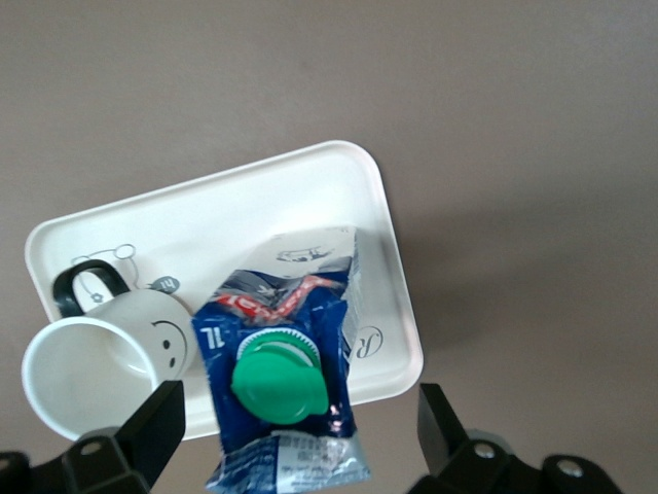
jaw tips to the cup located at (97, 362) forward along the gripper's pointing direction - 163 millimeters
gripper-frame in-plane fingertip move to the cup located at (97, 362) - 184 millimeters left and 55 millimeters down
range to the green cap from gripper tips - 35 millimeters
